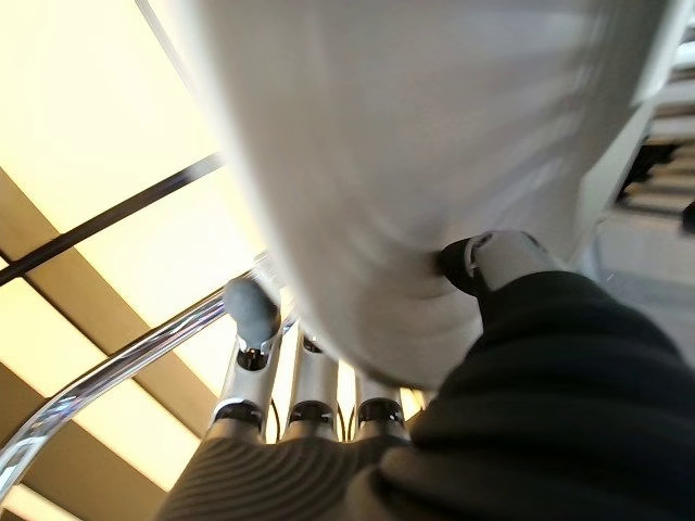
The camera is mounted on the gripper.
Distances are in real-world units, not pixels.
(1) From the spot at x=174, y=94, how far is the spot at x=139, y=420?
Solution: ~38.5 cm
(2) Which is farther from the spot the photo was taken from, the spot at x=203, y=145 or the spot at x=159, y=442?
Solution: the spot at x=159, y=442
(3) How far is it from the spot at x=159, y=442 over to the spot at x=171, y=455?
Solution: ~2.9 cm
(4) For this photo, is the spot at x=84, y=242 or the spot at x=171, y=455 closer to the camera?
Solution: the spot at x=84, y=242
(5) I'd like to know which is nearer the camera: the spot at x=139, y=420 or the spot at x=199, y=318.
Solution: the spot at x=199, y=318
